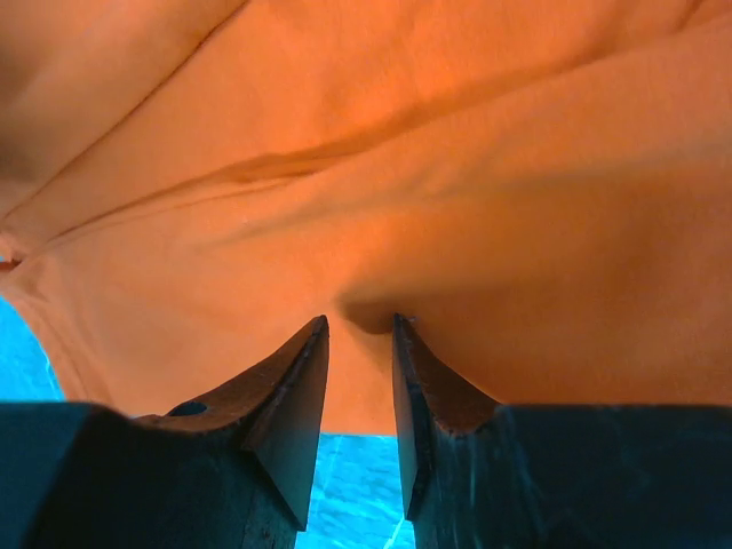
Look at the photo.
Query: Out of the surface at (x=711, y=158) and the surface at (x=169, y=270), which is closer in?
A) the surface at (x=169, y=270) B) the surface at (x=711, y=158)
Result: B
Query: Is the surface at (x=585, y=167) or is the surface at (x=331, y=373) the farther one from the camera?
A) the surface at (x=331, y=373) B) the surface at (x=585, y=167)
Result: A
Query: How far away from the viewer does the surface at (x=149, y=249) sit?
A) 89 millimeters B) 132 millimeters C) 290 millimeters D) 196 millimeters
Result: D
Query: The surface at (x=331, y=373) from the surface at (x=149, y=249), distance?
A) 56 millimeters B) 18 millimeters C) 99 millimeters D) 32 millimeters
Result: C
